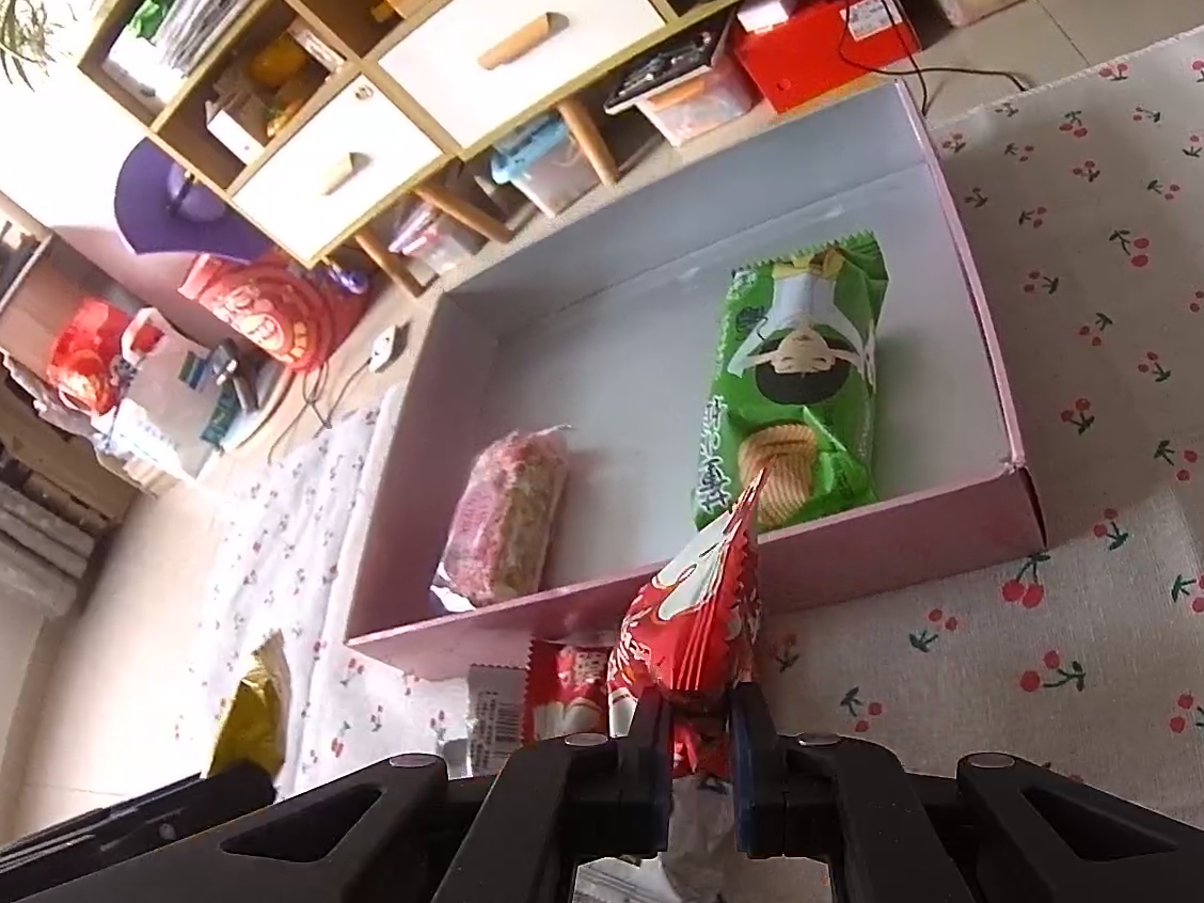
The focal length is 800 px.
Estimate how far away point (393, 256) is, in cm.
127.9
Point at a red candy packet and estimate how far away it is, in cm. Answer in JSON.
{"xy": [691, 626], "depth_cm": 12.5}
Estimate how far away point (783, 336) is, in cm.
23.8
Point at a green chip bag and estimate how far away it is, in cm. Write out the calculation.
Location: (797, 380)
Edges: (714, 375), (875, 384)
Apparent size = sqrt((875 - 714)^2 + (384 - 375)^2) = 161 px
Real size: about 4.9 cm
Distance = focal length * real size / apparent size = 800 * 4.9 / 161 = 24.3 cm
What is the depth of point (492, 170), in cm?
113.7
